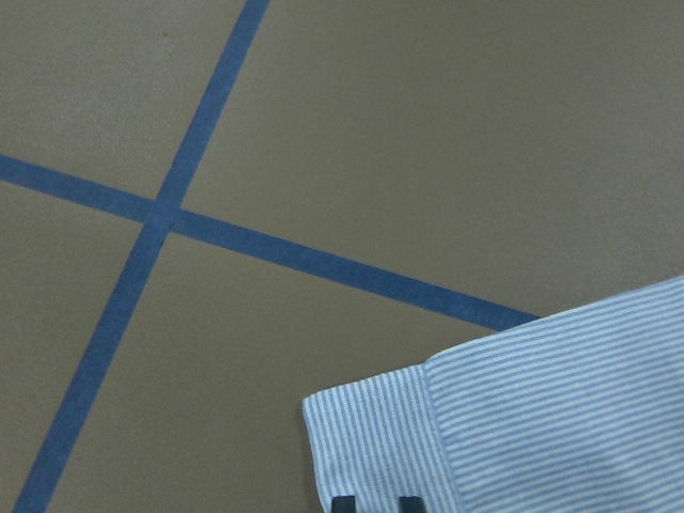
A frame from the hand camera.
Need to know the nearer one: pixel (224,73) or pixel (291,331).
Pixel (291,331)

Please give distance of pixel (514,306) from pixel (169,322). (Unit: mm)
129 mm

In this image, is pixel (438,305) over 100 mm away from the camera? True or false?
True

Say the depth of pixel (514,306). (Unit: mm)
189 mm

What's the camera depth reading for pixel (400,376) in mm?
174 mm

